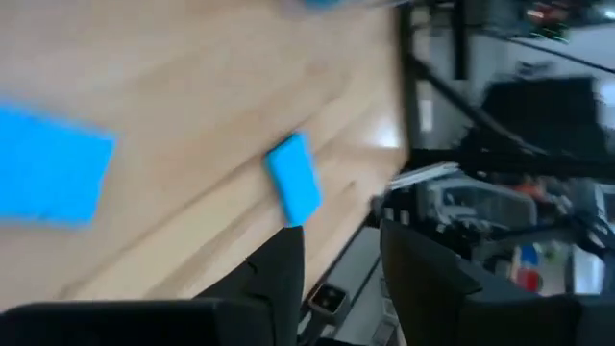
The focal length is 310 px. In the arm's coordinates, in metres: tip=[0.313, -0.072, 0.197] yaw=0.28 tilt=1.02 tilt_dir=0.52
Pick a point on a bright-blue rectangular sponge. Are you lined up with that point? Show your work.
Bright-blue rectangular sponge: at (56, 153)
Where the gripper would land, going straight down: (98, 184)
Offset right in the picture: about -0.021 m
Offset up in the picture: about 0.022 m
Picture right, in the arm's axes = (cos(yaw), sin(yaw)) = (cos(0.28), sin(0.28)) = (0.961, 0.276)
Picture up, in the arm's axes = (-sin(yaw), cos(yaw)) = (-0.276, 0.961)
Move = offset right * picture right + offset up * picture up = -0.021 * (0.961, 0.276) + 0.022 * (-0.276, 0.961) = (-0.026, 0.015) m
Goal = tip + move = (0.313, -0.072) + (-0.026, 0.015) = (0.287, -0.057) m
Length of the move = sqrt((-0.026)^2 + 0.015^2) = 0.030 m
Lined up (within 0.02 m)? 0.030 >= 0.02, so no
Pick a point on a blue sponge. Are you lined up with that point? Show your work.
Blue sponge: at (289, 161)
Where the gripper would land, going straight down: (98, 184)
Offset right in the picture: about 0.196 m
Offset up in the picture: about -0.001 m
Picture right, in the arm's axes = (cos(yaw), sin(yaw)) = (cos(0.28), sin(0.28)) = (0.961, 0.276)
Picture up, in the arm's axes = (-sin(yaw), cos(yaw)) = (-0.276, 0.961)
Move = offset right * picture right + offset up * picture up = 0.196 * (0.961, 0.276) + (-0.001) * (-0.276, 0.961) = (0.189, 0.053) m
Goal = tip + move = (0.313, -0.072) + (0.189, 0.053) = (0.502, -0.019) m
Length of the move = sqrt(0.189^2 + 0.053^2) = 0.196 m
Lined up (within 0.02 m)? 0.196 >= 0.02, so no
